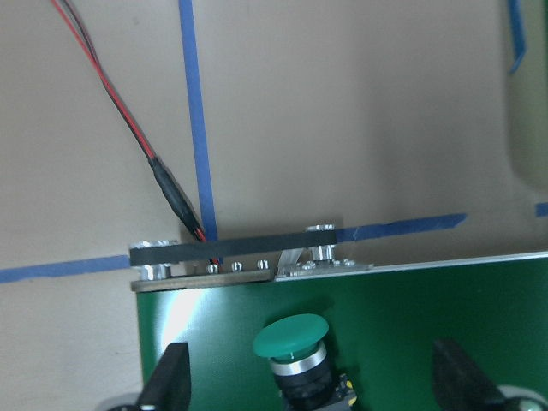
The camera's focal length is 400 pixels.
Of the surface at [443, 235] and the surface at [418, 306], which is a longer way from the camera? Answer in JSON. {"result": "surface at [443, 235]"}
Estimate the distance between the camera and the surface at [330, 327]. Measure in mm. Answer in JSON. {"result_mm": 216}
So how far away from us is the surface at [3, 298] in this picture? Measure in mm. Answer in JSON. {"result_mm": 288}
